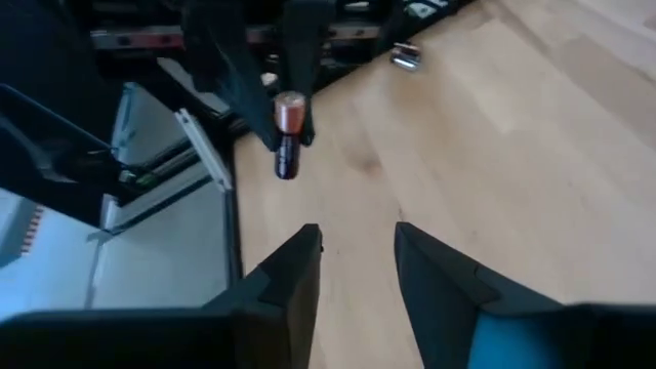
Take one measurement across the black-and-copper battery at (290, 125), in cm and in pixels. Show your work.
Real size: about 4.4 cm
Endpoints: (290, 91), (290, 178)
Apparent size = 178 - 91 = 87 px
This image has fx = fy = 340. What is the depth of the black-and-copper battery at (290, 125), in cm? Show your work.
Depth = focal length * real size / apparent size = 340 * 4.4 / 87 = 17.2 cm
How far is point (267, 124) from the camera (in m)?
0.169
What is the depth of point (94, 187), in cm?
63.9
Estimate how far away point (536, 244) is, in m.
0.316
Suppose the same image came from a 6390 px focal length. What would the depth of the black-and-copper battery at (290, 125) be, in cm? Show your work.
Depth = focal length * real size / apparent size = 6390 * 4.4 / 87 = 323.2 cm
